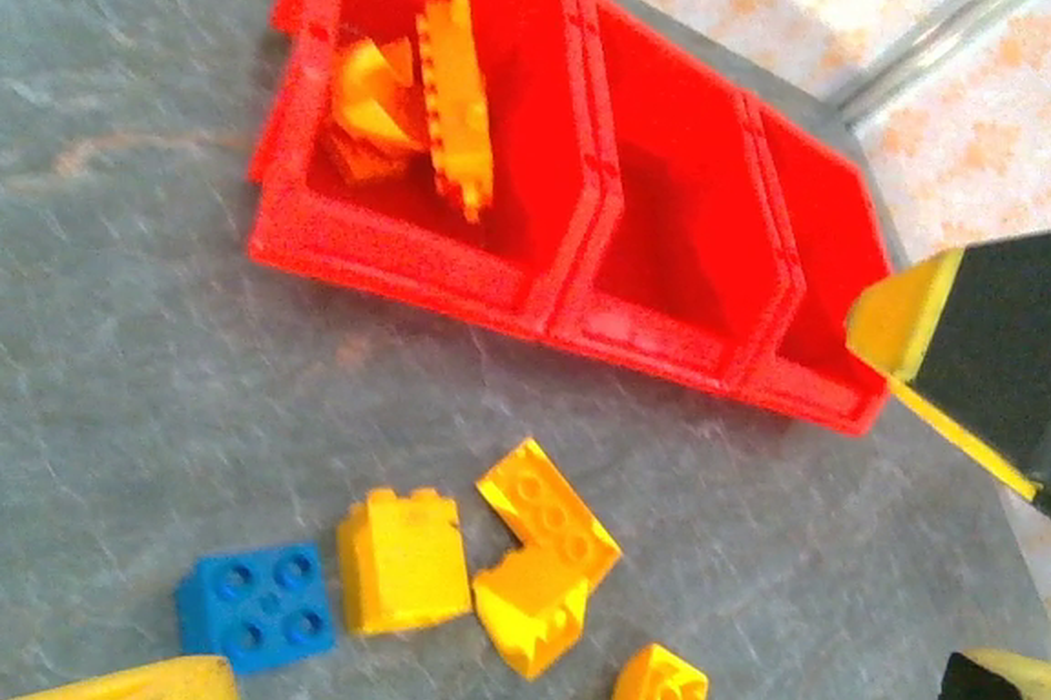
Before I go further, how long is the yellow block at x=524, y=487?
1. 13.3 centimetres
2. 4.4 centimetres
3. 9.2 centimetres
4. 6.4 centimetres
4.
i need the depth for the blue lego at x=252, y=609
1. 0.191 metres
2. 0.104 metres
1.
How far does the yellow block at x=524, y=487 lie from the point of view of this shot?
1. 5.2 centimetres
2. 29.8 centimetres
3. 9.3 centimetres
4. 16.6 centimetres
2.
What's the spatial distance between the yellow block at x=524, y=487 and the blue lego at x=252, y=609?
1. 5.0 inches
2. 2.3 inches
1.
